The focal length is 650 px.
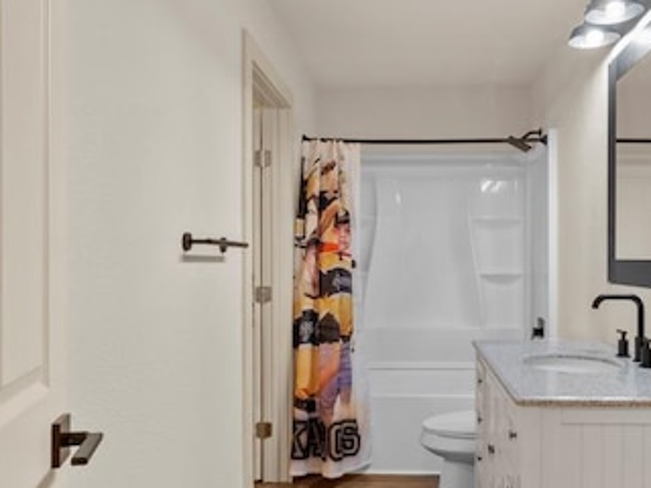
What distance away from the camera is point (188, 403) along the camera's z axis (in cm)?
191

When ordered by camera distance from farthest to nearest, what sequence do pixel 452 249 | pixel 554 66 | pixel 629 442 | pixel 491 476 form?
pixel 452 249, pixel 554 66, pixel 491 476, pixel 629 442

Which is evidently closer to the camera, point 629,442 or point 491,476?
point 629,442

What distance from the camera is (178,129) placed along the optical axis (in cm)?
183

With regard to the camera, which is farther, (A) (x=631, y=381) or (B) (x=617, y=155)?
(B) (x=617, y=155)

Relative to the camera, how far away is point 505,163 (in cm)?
411

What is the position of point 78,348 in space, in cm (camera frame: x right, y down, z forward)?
(-47, 20, 131)

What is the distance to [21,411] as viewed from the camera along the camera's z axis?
84cm

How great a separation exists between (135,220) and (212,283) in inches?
22.7

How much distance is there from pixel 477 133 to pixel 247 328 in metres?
2.14

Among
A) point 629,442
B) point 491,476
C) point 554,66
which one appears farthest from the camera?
point 554,66

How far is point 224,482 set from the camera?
7.40 ft

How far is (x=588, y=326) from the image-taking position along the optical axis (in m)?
2.62

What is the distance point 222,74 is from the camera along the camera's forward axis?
2202mm

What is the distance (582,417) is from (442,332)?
2821 mm

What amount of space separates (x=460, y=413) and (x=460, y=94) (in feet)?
6.42

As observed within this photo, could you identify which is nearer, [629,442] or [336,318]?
[629,442]

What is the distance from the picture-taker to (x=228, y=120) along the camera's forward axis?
2.26 metres

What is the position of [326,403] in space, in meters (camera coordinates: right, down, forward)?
(0.02, 0.84, 3.38)

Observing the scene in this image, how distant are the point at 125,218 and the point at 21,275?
0.69 metres

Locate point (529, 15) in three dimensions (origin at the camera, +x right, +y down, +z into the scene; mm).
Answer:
(916, -1020, 2808)

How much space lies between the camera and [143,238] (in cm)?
161

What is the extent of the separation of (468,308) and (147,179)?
9.75 ft
